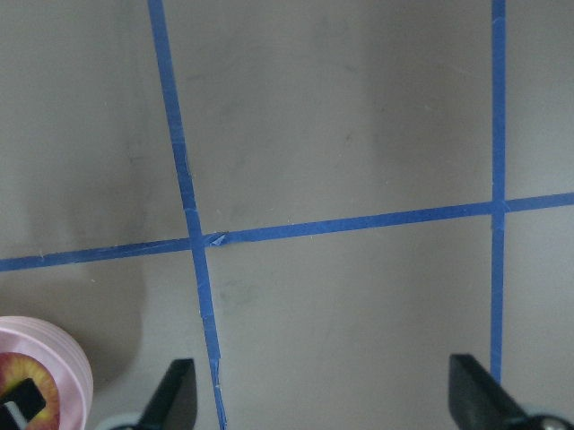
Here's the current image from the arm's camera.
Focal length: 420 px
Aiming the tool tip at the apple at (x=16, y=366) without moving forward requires 7.7 in left and 2.2 in down.
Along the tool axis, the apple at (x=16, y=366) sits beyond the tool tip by 4.3 in.
